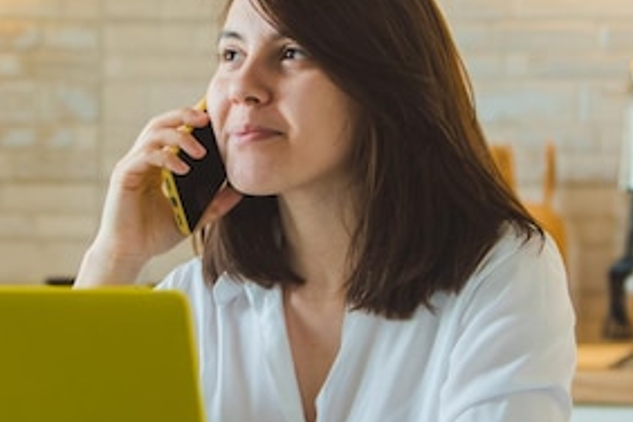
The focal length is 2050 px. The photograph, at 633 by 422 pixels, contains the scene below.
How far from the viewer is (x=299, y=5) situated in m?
1.92

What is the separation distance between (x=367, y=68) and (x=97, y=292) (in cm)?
70

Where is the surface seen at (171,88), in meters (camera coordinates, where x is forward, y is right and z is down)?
(3.75, -0.26, -0.22)

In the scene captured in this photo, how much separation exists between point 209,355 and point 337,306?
0.45 feet

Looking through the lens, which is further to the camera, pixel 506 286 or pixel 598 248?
pixel 598 248

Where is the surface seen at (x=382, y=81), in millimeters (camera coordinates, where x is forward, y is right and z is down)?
(1944, 63, -122)

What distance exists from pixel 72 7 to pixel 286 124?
191 cm

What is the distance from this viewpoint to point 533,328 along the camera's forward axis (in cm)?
178

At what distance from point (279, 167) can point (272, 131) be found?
0.03 m

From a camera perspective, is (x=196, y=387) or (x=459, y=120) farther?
(x=459, y=120)

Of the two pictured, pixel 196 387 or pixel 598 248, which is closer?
pixel 196 387

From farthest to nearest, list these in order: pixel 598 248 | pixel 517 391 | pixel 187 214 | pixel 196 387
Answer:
pixel 598 248
pixel 187 214
pixel 517 391
pixel 196 387

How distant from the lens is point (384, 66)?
1939 millimetres

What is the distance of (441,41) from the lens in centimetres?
200

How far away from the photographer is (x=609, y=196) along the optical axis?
3.65 metres

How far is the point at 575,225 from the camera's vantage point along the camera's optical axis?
3647mm

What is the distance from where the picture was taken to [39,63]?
378 centimetres

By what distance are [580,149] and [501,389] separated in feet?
6.49

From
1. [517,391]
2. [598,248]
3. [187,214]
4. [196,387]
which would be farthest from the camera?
[598,248]

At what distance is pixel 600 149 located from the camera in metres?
3.65

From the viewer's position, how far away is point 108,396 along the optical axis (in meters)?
1.30

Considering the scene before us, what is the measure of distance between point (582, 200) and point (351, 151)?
174 cm

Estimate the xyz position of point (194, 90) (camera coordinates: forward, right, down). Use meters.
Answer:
(3.75, -0.22, -0.22)
